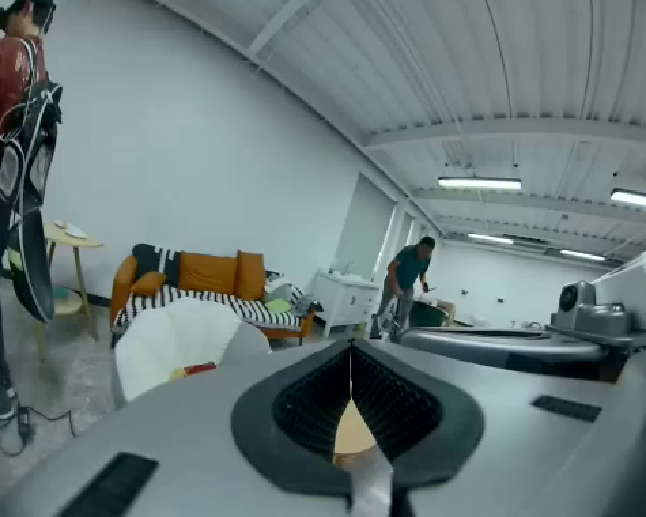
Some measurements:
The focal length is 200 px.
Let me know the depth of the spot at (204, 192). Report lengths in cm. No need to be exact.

around 181 centimetres

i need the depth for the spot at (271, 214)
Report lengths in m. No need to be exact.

around 2.31 metres

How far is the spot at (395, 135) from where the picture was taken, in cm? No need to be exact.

around 233 centimetres

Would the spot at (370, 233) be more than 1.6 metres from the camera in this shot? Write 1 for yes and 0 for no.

1

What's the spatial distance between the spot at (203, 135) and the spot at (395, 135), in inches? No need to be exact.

around 90 inches

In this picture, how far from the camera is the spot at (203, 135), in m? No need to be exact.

around 1.64 metres

